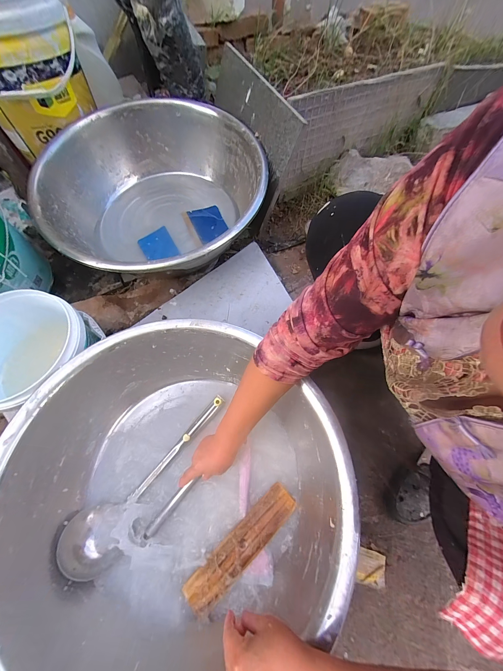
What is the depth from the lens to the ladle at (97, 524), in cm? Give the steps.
Edges: (58, 569), (223, 403)
True span across the line of sight ≈ 46.3 cm
Apparent span = sqrt((223 - 58)^2 + (569 - 403)^2) = 234 px
Focal length ≈ 250 px
Distance from the camera = focal length * true span / apparent span = 250 * 46.3 / 234 = 49.5 cm
